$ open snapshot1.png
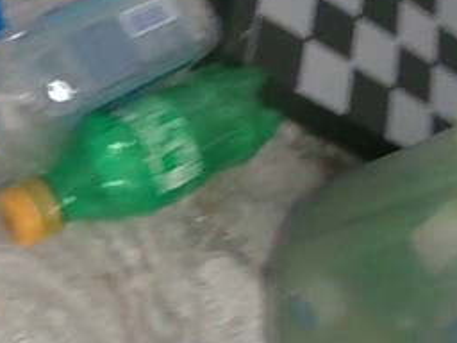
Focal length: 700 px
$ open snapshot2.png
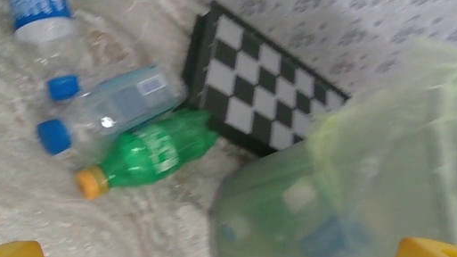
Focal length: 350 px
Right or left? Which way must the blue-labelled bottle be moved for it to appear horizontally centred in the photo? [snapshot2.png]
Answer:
right
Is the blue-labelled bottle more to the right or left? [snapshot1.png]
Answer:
left
